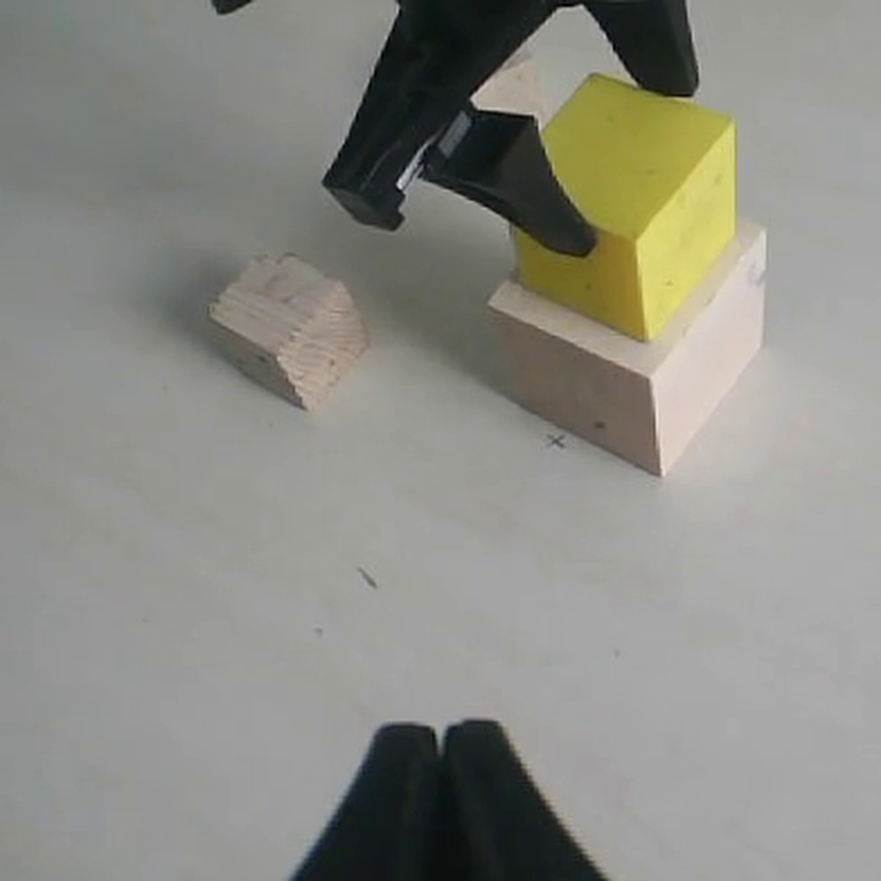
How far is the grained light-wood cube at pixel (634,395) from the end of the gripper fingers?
approximately 33.6 cm

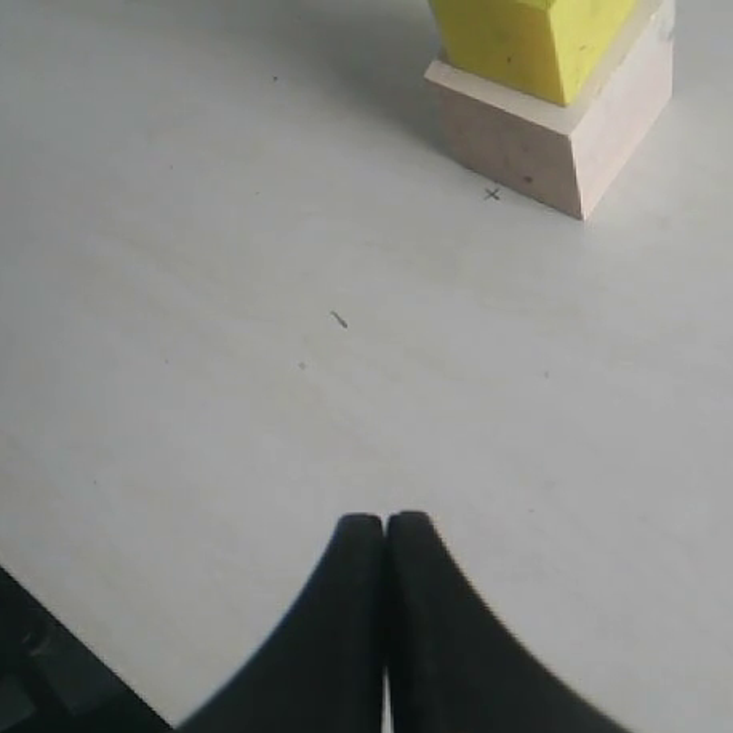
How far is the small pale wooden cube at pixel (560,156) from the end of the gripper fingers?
approximately 28.0 cm

